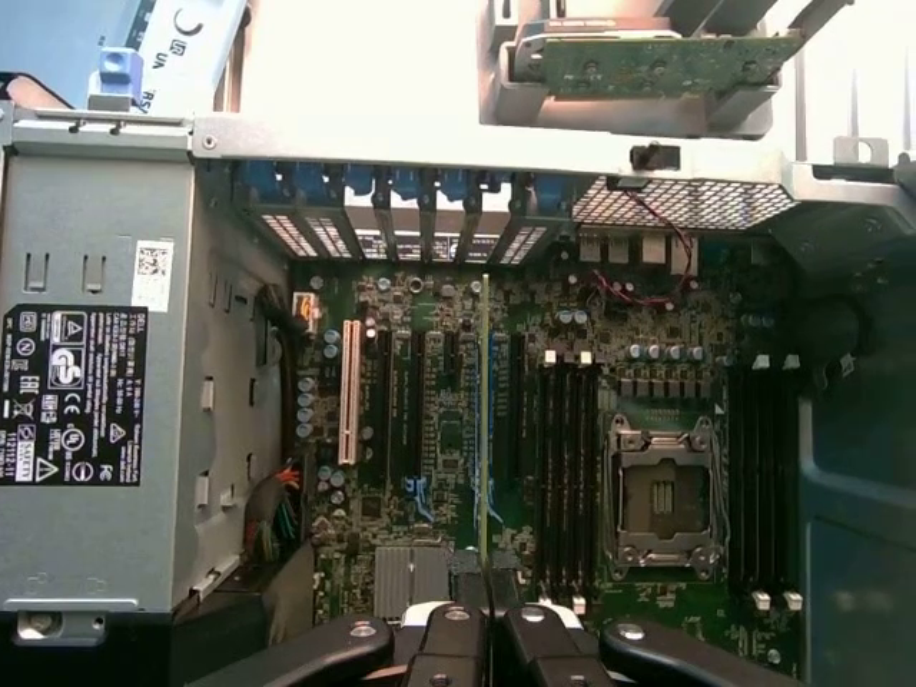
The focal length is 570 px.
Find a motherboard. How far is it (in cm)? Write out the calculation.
Location: (603, 387)
Opposite edges: (304, 466), (776, 456)
Size in the image = sqrt((776 - 304)^2 + (466 - 456)^2) = 472 px
Real size: about 29.8 cm
Distance from the camera = focal length * real size / size in the image = 570 * 29.8 / 472 = 36.0 cm
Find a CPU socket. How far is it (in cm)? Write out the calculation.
Location: (663, 485)
Opposite edges: (663, 431), (663, 566)
Size in the image = 566 - 431 = 135 px
Real size: about 8.4 cm
Distance from the camera = focal length * real size / size in the image = 570 * 8.4 / 135 = 35.5 cm
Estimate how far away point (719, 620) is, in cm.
35.4
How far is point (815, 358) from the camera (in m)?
0.350
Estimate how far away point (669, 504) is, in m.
0.355
